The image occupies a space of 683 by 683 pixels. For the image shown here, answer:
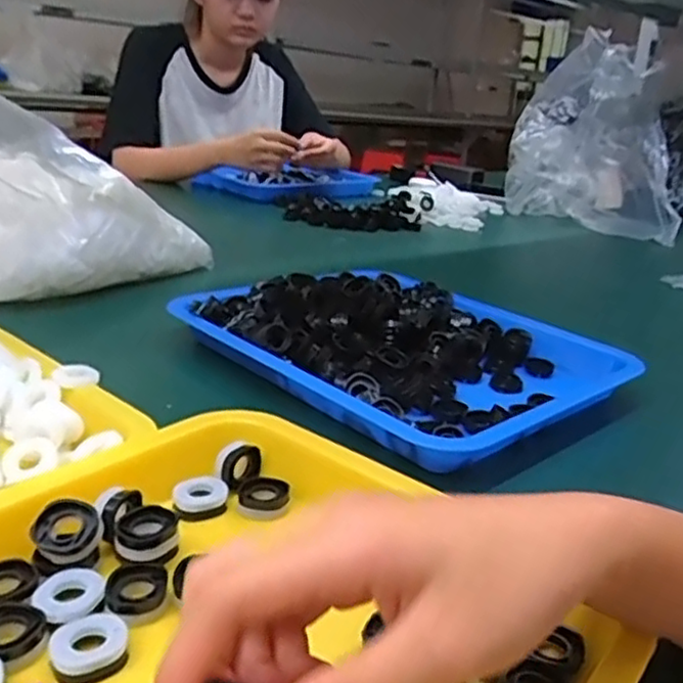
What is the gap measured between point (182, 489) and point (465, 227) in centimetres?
89.0

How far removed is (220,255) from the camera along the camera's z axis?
3.418 feet

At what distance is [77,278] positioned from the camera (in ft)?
2.16

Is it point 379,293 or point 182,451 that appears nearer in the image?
point 182,451

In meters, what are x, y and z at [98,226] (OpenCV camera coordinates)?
(-0.217, -0.103, 0.656)

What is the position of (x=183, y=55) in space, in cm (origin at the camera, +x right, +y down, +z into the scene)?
(-30.8, -56.3, 142.9)

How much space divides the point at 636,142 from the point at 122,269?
92.3 centimetres

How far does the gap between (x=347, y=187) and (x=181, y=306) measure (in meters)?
0.84

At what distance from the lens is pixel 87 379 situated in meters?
0.44

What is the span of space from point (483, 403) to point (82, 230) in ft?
1.24

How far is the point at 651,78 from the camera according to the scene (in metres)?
1.60

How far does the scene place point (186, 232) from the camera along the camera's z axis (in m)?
0.77

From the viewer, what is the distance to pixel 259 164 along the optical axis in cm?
122.9

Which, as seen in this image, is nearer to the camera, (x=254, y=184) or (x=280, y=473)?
(x=280, y=473)

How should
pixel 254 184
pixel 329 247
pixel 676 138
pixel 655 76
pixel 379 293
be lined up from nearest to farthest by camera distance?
pixel 379 293
pixel 329 247
pixel 254 184
pixel 676 138
pixel 655 76

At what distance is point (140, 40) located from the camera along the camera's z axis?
4.479ft

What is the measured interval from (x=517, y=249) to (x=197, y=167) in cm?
57.3

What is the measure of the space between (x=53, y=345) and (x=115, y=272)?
8.9 centimetres

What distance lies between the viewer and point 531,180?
1336 millimetres

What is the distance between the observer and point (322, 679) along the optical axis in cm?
18.6

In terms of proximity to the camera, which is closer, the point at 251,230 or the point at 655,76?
the point at 251,230

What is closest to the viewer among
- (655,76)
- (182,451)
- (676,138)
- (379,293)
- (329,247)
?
(182,451)

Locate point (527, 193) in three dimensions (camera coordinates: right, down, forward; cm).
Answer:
(36.2, -28.8, 134.7)
